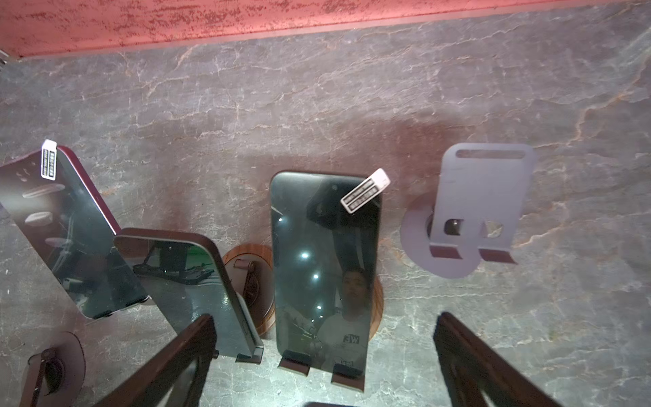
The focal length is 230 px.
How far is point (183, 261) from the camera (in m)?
0.150
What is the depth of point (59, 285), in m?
0.303
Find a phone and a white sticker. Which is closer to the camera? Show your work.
Phone: at (59, 212), depth ≈ 19.6 cm
White sticker: at (376, 182), depth ≈ 12.8 cm
Comparison: 12.8 < 19.6
Closer to the camera: white sticker
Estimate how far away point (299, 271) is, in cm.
16.0
